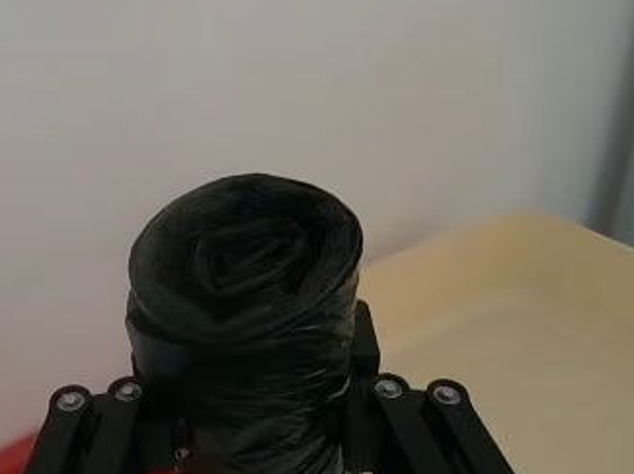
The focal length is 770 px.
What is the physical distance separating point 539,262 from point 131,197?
364 mm

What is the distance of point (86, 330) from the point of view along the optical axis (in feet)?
1.404

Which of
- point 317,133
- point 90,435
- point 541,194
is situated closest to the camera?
point 90,435

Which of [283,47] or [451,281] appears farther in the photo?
[451,281]

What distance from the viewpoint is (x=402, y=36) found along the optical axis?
525 mm

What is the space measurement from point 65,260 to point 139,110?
0.089m

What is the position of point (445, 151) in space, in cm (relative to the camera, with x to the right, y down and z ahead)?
(10.0, -6.7, 62.2)

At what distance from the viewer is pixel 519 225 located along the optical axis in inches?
25.04

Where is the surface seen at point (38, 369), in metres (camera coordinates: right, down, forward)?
(-0.155, 0.074, 0.413)

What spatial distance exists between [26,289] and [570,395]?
387 millimetres

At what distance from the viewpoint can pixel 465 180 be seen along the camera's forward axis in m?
0.664

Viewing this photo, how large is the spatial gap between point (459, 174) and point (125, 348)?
327 mm

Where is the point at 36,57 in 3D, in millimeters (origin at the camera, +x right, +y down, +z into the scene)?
(-128, -82, 340)

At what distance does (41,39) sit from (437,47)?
1.005 ft

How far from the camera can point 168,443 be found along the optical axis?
0.154 meters

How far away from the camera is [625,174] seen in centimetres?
91.1

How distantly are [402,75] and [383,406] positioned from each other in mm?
417

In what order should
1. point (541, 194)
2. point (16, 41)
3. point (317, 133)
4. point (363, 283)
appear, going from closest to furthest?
point (16, 41) < point (317, 133) < point (363, 283) < point (541, 194)

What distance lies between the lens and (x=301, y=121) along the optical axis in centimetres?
48.8

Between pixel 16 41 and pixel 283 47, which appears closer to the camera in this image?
pixel 16 41

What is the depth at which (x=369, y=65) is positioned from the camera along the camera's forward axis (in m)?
0.513

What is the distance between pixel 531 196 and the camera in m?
0.766

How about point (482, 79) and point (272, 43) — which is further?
point (482, 79)
